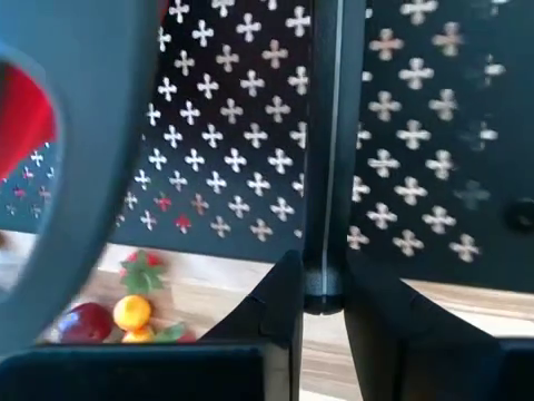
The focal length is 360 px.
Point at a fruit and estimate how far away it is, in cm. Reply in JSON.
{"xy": [132, 307], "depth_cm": 33.1}
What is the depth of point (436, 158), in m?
0.099
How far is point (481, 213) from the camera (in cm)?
9.9
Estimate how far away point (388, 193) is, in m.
0.107
